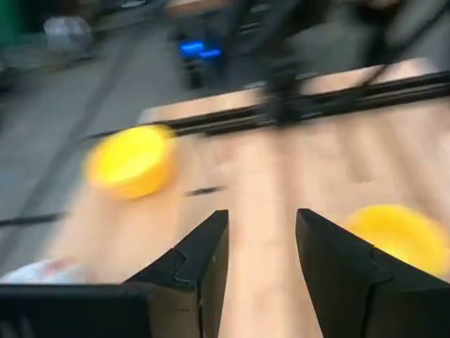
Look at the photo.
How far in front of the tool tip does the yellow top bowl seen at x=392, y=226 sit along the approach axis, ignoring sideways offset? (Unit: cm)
Roughly 28.4 cm

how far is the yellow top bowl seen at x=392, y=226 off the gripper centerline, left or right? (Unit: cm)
Right by 21.1 cm

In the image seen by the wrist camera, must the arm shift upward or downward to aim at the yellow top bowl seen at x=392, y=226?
Down

